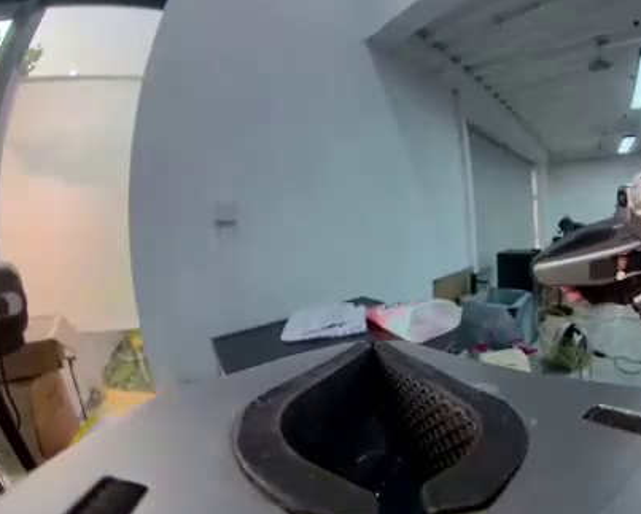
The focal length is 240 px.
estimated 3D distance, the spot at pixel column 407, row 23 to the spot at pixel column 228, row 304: 72.9 inches
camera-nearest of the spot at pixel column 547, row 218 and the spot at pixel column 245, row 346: the spot at pixel column 245, row 346
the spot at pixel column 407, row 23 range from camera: 39.5 inches
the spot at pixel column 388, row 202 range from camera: 55.5 inches
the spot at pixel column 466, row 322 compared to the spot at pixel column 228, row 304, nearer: the spot at pixel column 228, row 304
